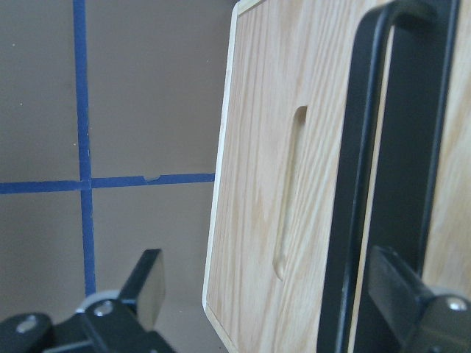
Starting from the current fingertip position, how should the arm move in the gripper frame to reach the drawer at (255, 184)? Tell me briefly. Move 0.003 m to the left, 0.003 m up and 0.136 m forward.
